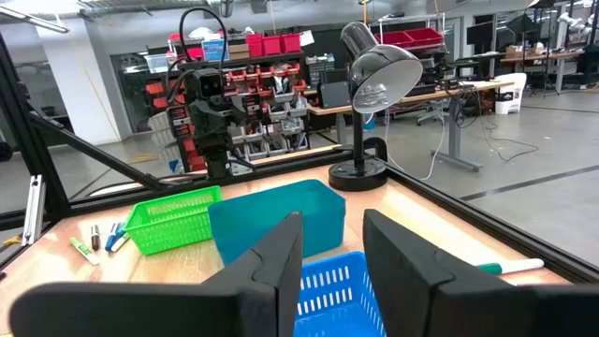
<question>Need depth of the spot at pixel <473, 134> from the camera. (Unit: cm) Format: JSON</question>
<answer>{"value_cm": 346.0}</answer>
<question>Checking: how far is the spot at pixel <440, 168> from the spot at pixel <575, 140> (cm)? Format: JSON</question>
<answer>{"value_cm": 141.5}</answer>
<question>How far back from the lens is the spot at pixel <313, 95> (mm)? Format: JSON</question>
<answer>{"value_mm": 2368}</answer>
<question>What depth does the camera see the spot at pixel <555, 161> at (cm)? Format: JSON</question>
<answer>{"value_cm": 248.6}</answer>
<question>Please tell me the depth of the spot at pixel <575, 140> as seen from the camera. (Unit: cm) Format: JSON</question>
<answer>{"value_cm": 286.1}</answer>
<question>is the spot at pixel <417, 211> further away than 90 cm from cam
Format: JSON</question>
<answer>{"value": false}</answer>
